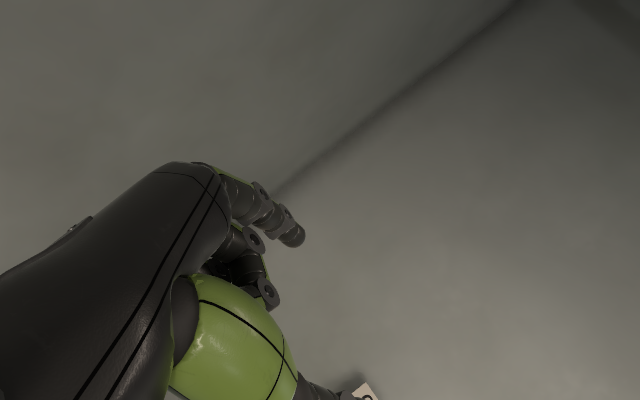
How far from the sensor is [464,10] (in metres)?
0.624

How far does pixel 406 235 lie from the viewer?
68.8cm

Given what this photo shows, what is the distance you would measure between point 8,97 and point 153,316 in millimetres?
297

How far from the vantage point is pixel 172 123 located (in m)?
0.415

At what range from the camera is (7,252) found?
41.7 cm

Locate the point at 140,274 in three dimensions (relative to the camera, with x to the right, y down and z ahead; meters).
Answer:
(-0.038, 0.016, 0.084)

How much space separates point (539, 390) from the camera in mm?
603

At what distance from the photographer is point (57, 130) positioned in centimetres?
33.3

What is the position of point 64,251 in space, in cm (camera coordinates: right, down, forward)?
(-5.5, 1.1, 8.5)

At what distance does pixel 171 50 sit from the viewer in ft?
1.115

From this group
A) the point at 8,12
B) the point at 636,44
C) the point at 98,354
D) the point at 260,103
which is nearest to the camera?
the point at 98,354

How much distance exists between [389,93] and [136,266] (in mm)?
673

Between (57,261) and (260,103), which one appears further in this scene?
(260,103)

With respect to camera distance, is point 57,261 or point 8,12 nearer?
point 57,261

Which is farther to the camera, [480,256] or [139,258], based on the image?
[480,256]

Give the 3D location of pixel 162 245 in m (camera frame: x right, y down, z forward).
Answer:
(-0.038, 0.011, 0.095)

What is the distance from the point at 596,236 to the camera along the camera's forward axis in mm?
628

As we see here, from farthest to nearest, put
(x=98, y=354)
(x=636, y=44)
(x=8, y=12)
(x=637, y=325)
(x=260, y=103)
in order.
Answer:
(x=636, y=44)
(x=637, y=325)
(x=260, y=103)
(x=8, y=12)
(x=98, y=354)

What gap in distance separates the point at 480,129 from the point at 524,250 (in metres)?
0.221

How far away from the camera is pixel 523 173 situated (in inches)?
26.34

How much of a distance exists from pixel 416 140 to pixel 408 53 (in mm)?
160

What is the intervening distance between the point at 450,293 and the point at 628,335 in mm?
260

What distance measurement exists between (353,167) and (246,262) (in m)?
0.574
